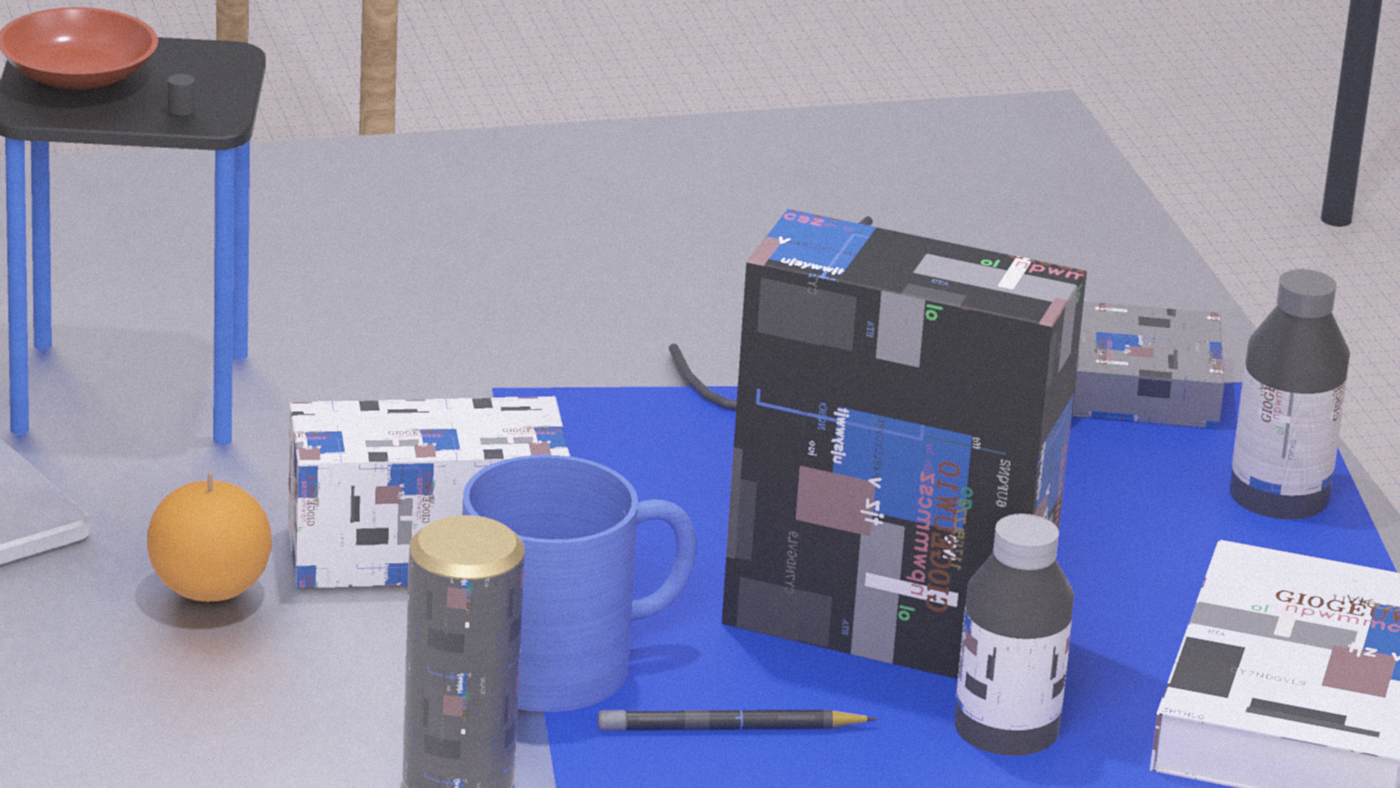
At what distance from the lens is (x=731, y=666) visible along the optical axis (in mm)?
2298

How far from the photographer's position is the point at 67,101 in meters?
2.395

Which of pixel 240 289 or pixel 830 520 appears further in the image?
pixel 240 289

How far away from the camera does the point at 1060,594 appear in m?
2.212

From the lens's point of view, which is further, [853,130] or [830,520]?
[853,130]

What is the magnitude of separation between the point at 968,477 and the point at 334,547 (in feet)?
1.073

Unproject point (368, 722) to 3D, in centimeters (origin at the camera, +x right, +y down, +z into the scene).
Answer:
(-16.0, 15.8, 223.6)

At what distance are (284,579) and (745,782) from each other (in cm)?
28.6

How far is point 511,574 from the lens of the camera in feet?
6.955

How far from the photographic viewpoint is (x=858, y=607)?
2299mm

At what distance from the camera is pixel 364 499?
2.319 meters

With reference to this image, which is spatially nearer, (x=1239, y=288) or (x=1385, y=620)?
(x=1385, y=620)

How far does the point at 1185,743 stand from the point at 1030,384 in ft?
0.620

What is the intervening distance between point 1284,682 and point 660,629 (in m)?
0.313

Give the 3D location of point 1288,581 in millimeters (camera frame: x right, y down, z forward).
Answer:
(296, 94, 2335)

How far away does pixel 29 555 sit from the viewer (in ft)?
7.714

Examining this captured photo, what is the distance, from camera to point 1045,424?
2225 millimetres
